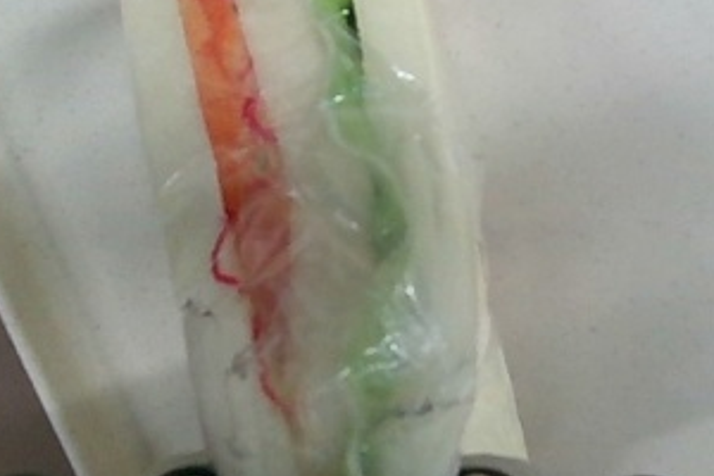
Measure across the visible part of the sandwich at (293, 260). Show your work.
Actual size ≈ 3.9 cm
Edges: (175, 283), (475, 226)
Size in pixels = √((475 − 175)² + (283 − 226)²) = 305 px
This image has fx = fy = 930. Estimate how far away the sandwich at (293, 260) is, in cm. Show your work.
Depth = focal length × actual size ÷ size in pixels = 930 × 3.9 ÷ 305 = 11.9 cm
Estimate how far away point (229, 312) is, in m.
0.12
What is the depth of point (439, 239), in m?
0.12
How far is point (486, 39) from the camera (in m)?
0.19
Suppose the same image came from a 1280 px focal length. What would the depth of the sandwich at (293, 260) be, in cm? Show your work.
Depth = focal length × actual size ÷ size in pixels = 1280 × 3.9 ÷ 305 = 16.4 cm
